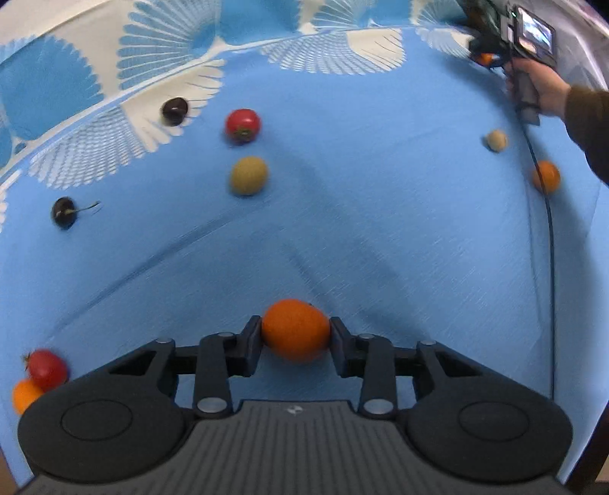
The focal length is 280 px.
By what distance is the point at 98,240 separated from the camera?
181mm

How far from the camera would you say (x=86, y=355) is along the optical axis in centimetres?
14.4

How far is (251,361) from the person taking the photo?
100mm

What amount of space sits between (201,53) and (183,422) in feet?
1.302

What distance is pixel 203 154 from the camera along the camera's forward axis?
0.218m

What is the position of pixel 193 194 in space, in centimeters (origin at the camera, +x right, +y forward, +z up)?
(-7.9, 20.1, 4.5)

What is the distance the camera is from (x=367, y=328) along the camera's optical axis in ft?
0.533

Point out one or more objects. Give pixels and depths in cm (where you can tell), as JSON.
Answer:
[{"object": "greenish-tan fruit", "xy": [248, 175], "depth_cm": 19.1}, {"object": "small orange fruit", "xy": [25, 396]}, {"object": "red tomato", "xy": [243, 125], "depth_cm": 21.1}, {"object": "orange kumquat", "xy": [296, 329], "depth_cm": 12.4}, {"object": "pale fruit", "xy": [497, 140], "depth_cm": 24.5}, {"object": "whole blue sheet", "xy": [362, 198], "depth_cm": 20.2}]

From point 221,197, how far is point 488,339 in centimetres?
21.8

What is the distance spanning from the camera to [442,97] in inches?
11.24

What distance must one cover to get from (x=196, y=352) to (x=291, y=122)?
0.214 metres

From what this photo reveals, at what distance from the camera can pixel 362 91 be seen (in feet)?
0.883

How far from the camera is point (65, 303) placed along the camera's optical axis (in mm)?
158

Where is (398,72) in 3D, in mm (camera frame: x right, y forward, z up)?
(133, 299, 239)

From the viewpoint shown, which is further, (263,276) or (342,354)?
(263,276)

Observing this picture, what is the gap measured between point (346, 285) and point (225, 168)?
0.129 m

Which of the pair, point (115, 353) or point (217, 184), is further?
point (217, 184)
